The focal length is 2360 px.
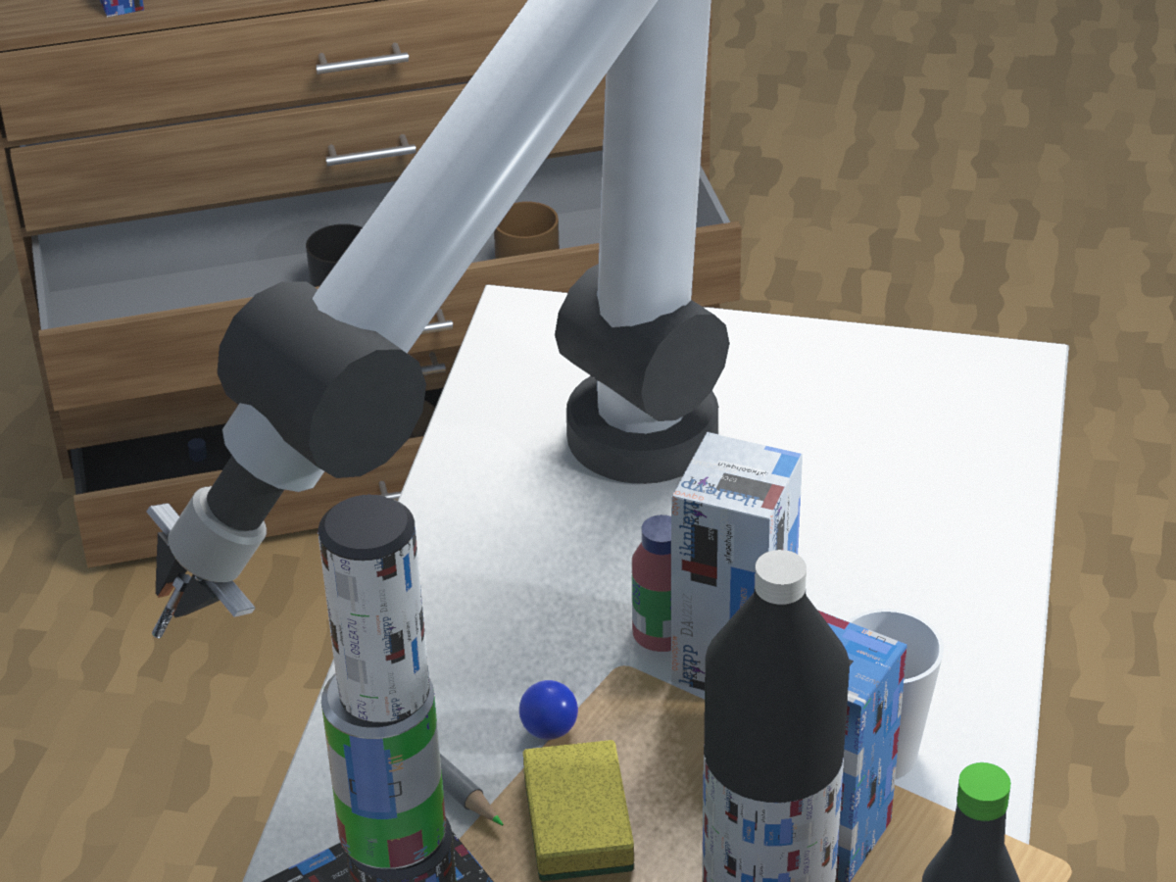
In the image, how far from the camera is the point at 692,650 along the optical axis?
1.721 meters

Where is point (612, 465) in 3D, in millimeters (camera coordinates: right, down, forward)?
(20, 20, 1918)

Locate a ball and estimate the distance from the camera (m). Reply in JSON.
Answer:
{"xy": [548, 710], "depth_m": 1.680}

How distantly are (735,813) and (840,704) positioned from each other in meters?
0.105

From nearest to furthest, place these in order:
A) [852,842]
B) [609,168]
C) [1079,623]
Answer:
[852,842]
[609,168]
[1079,623]

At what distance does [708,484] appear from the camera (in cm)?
164.4

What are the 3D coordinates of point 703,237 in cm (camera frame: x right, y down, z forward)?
(13.9, -24.5, 283.6)

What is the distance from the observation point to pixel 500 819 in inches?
64.41

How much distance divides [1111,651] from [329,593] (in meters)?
1.691

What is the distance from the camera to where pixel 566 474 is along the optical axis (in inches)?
76.36

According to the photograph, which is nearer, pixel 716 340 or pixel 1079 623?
pixel 716 340

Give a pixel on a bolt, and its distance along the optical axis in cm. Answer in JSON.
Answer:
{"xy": [171, 605], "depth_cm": 167.6}

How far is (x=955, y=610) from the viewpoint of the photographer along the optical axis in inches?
71.07

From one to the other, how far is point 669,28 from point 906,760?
21.66 inches

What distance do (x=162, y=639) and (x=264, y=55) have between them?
2.330 feet

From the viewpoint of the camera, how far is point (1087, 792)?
2628 millimetres

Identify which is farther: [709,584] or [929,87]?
[929,87]

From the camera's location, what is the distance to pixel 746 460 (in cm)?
166.4

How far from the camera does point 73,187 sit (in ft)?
9.221
